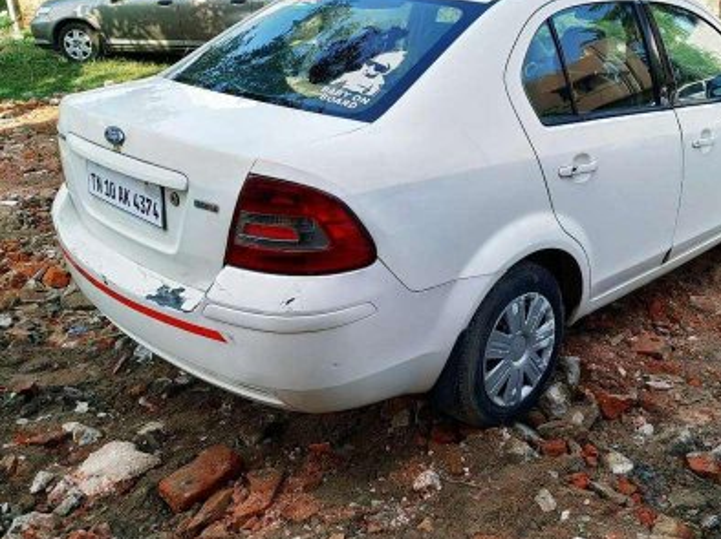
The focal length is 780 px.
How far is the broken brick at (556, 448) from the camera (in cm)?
286.9
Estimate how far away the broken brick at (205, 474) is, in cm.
262.7
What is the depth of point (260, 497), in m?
2.602
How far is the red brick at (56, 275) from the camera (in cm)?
411.3
